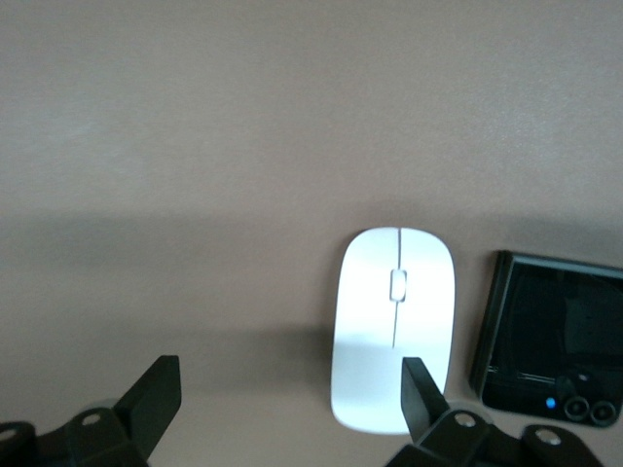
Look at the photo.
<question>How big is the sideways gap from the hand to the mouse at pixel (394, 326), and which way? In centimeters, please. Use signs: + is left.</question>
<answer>-4.9</answer>
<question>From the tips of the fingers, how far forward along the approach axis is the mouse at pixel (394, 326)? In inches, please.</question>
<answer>0.7</answer>
